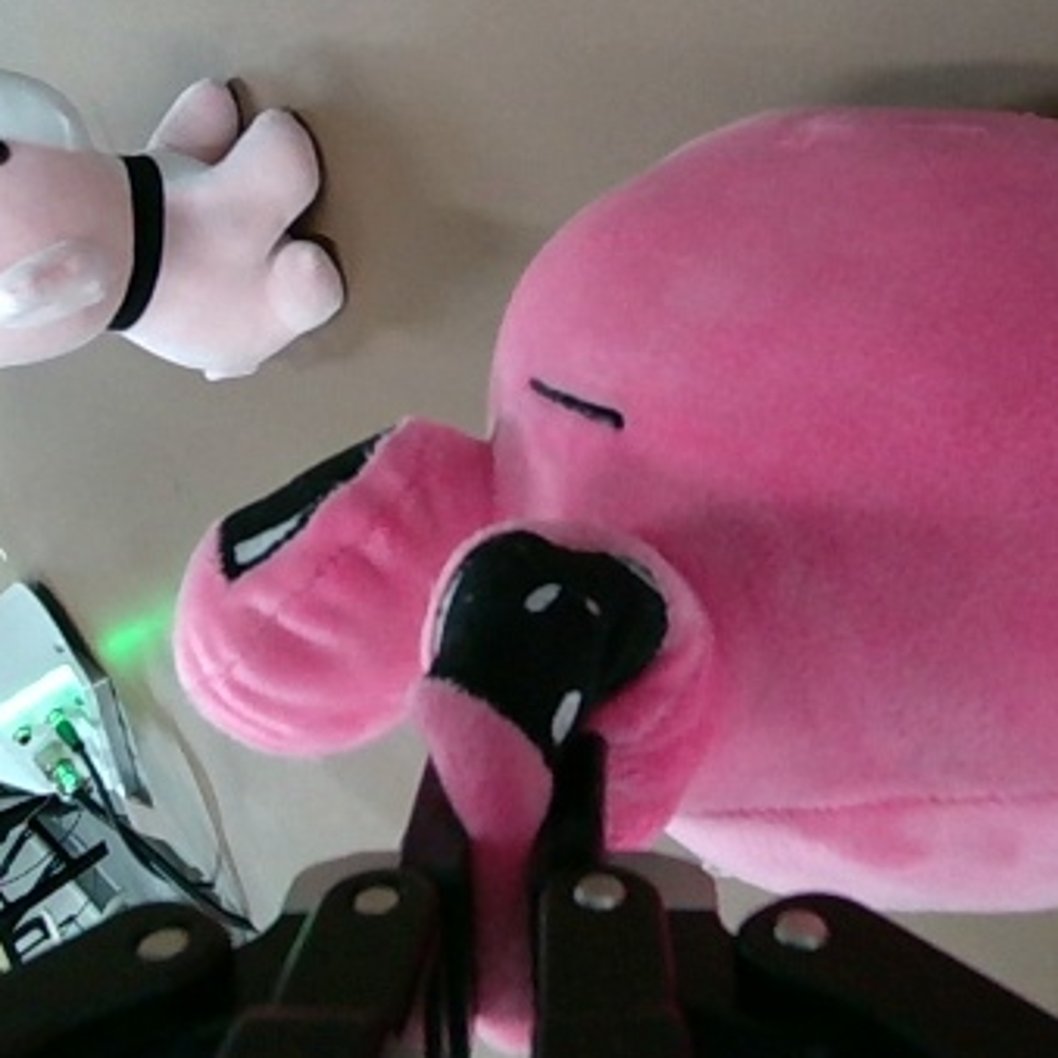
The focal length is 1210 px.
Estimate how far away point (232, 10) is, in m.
0.507
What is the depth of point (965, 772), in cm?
16.0
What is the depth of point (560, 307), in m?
0.196
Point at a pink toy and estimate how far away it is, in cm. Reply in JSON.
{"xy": [975, 500], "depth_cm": 16.3}
